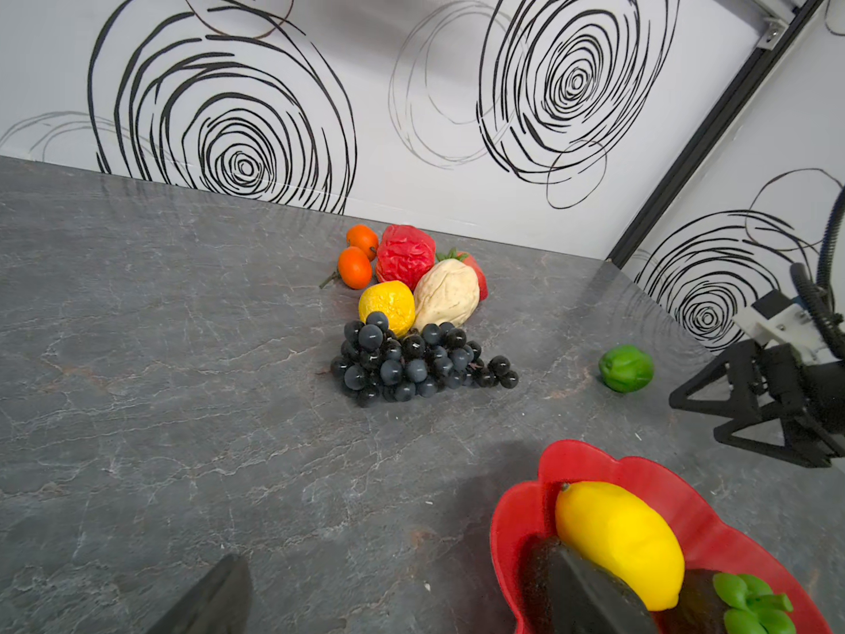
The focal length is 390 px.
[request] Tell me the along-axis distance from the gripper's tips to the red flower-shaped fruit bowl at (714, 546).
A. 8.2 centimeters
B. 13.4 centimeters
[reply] B. 13.4 centimeters
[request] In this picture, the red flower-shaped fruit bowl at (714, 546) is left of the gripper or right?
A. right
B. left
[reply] A. right
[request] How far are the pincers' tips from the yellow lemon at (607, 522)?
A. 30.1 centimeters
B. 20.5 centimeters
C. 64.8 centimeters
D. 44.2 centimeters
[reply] B. 20.5 centimeters
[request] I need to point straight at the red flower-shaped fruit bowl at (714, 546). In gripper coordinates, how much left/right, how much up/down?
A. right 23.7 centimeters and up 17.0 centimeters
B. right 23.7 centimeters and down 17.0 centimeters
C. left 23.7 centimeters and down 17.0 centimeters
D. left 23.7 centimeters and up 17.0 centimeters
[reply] B. right 23.7 centimeters and down 17.0 centimeters
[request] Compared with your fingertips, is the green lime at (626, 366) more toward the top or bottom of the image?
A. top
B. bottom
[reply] A. top
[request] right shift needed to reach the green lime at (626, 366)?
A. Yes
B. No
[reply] A. Yes
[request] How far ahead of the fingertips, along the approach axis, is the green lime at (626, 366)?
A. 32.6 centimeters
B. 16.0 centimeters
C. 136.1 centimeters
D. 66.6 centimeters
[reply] A. 32.6 centimeters
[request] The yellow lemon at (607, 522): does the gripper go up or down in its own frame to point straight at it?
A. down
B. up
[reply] A. down
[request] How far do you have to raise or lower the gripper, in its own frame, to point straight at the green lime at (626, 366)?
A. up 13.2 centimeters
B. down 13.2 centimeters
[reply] B. down 13.2 centimeters
